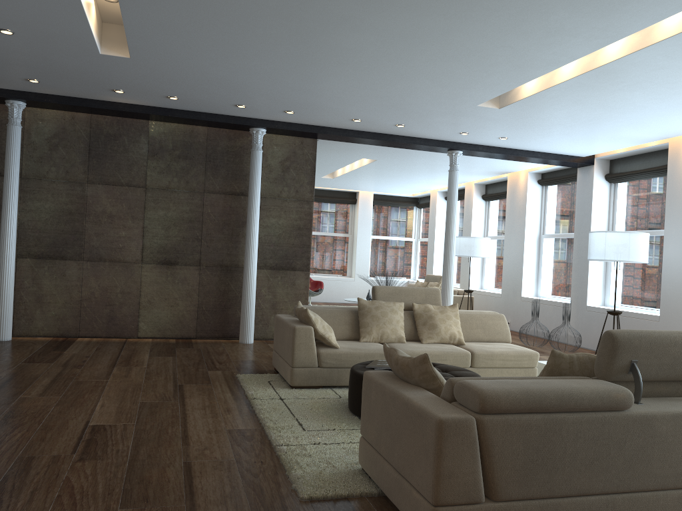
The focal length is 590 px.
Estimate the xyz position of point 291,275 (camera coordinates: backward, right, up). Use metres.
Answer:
(-8.40, -0.71, -0.29)

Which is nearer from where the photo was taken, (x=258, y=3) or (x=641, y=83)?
(x=258, y=3)

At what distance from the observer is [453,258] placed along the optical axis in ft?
28.7

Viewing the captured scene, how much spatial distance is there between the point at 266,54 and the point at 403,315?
289 cm

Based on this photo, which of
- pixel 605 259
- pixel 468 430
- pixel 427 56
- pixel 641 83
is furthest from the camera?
pixel 605 259

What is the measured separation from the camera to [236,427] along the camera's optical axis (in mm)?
4129

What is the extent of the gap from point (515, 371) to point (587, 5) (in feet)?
11.4

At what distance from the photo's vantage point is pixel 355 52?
5094 mm

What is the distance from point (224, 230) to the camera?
26.7ft

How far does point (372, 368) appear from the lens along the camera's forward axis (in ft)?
15.5

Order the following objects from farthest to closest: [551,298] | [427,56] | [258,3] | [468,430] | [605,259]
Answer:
[551,298]
[605,259]
[427,56]
[258,3]
[468,430]

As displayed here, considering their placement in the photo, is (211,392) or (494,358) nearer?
(211,392)

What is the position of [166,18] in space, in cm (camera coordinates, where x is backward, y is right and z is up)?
(-456, -135, 183)

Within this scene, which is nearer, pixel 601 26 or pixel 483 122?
pixel 601 26

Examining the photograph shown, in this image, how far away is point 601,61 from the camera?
5094 millimetres

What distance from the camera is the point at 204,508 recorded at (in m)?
2.82

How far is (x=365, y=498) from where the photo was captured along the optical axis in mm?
3036

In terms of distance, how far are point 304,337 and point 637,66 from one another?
372cm

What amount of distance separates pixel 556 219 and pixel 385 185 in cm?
465

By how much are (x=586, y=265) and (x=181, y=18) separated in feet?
23.9

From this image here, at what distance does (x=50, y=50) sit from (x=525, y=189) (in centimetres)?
833

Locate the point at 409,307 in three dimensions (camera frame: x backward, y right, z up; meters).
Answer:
(-6.34, 0.73, -0.56)

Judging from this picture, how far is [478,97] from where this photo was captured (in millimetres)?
6247
